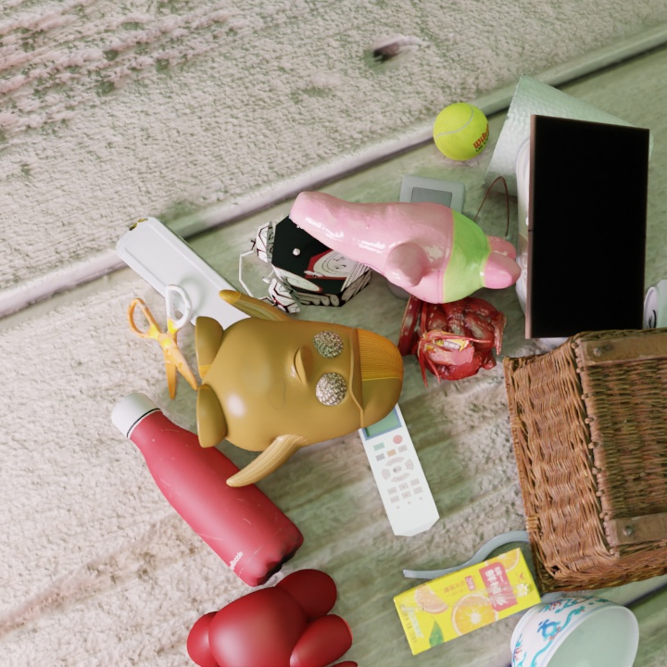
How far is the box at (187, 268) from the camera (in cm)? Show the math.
Edges: (129, 229), (232, 323)
Physical size across the view ≈ 15.6 cm
Size in the image = √((232 − 129)² + (323 − 229)²) = 139 px
Focal length ≈ 850 px
Depth = focal length × physical size / size in the image = 850 × 15.6 / 139 = 95.4 cm
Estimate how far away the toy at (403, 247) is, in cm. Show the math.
Edges: (301, 192), (475, 291)
Physical size across the view ≈ 20.3 cm
Size in the image = √((475 − 301)² + (291 − 192)²) = 200 px
Depth = focal length × physical size / size in the image = 850 × 20.3 / 200 = 86.3 cm
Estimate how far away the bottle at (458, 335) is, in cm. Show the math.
Edges: (398, 341), (502, 341)
Physical size across the view ≈ 11.1 cm
Size in the image = 502 − 398 = 104 px
Depth = focal length × physical size / size in the image = 850 × 11.1 / 104 = 90.7 cm
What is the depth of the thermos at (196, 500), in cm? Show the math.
Edges: (117, 401), (282, 566)
Physical size across the view ≈ 23.8 cm
Size in the image = √((282 − 117)² + (566 − 401)²) = 233 px
Depth = focal length × physical size / size in the image = 850 × 23.8 / 233 = 86.8 cm
